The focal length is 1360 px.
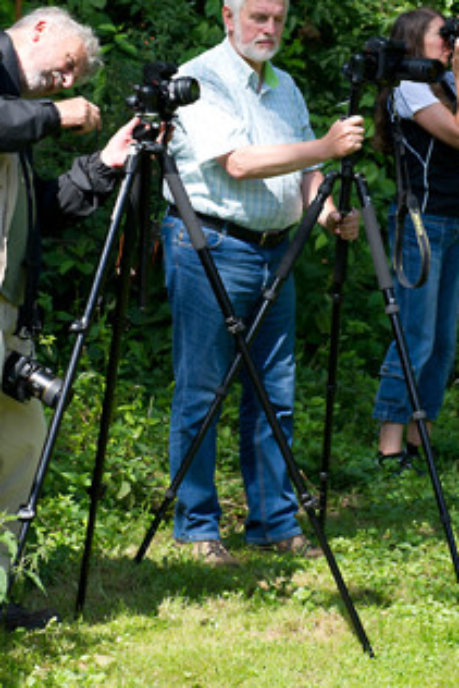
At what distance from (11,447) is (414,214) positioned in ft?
5.90

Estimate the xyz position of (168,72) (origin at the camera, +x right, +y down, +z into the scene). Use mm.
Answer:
(-171, -765, 3807)

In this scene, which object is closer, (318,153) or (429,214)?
(318,153)

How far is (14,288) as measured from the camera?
12.5ft

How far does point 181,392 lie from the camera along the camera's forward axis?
185 inches

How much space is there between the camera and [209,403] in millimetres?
4723

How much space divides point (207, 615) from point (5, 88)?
1.73 metres

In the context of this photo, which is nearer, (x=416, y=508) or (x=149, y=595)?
(x=149, y=595)

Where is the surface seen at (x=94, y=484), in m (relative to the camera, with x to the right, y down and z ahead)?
(-0.40, 0.41, 4.01)

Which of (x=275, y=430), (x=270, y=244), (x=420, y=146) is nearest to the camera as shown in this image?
(x=275, y=430)

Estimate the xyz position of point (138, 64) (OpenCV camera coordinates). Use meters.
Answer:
(-0.42, -1.30, 6.26)

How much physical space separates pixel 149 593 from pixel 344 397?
2.51 metres

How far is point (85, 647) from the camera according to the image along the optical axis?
155 inches

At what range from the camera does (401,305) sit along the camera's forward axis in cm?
572

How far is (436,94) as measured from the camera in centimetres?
561

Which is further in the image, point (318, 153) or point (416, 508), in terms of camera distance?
point (416, 508)

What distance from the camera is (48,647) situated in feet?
12.8

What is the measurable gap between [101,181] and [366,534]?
188 centimetres

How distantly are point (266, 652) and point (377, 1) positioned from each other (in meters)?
4.65

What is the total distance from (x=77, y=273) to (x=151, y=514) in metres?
1.67

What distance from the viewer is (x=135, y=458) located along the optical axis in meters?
5.51

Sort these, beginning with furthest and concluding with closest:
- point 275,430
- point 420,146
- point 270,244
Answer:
point 420,146, point 270,244, point 275,430

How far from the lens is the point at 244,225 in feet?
15.0
